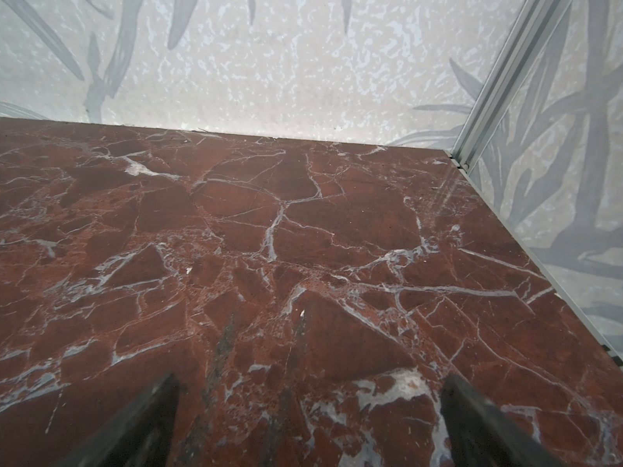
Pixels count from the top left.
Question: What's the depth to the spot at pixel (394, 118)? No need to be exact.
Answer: Roughly 17 inches

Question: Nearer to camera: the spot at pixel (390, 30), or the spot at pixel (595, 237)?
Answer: The spot at pixel (595, 237)

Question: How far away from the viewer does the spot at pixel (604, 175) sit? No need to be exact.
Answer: Roughly 11 inches

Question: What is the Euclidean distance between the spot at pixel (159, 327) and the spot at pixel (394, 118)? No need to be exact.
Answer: Roughly 17 inches

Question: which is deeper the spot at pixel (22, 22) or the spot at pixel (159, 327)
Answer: The spot at pixel (22, 22)

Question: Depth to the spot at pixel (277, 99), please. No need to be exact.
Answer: Roughly 16 inches

